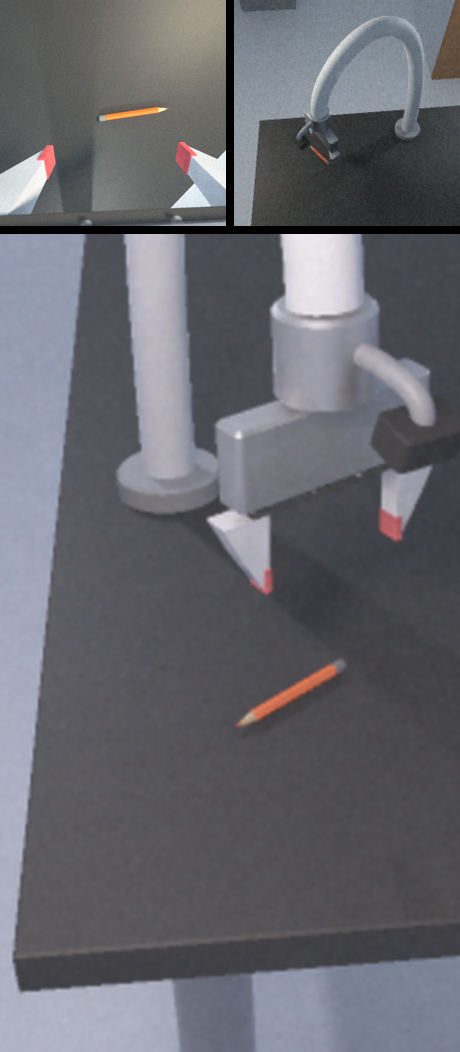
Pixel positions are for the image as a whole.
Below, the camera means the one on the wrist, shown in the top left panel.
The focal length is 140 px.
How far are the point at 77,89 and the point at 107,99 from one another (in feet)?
0.142

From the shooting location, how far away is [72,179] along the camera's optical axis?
239 millimetres

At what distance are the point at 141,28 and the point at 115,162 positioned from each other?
19.2 centimetres

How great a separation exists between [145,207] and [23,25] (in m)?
0.340

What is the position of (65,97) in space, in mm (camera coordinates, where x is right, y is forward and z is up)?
(-65, 192, 21)

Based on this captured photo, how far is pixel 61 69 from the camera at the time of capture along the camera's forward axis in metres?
0.181

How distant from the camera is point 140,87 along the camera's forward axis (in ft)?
0.637

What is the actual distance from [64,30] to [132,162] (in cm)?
21.0

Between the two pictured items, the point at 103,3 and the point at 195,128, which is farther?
the point at 195,128

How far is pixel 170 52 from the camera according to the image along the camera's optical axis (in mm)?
182

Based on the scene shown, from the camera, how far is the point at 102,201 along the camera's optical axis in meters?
0.260

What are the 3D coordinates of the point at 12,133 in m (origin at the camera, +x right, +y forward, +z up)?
(-0.147, 0.205, -0.030)

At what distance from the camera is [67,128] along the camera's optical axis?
0.208 meters

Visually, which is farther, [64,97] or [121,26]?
[64,97]

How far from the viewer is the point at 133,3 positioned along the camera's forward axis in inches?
6.37

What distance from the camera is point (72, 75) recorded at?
0.603ft
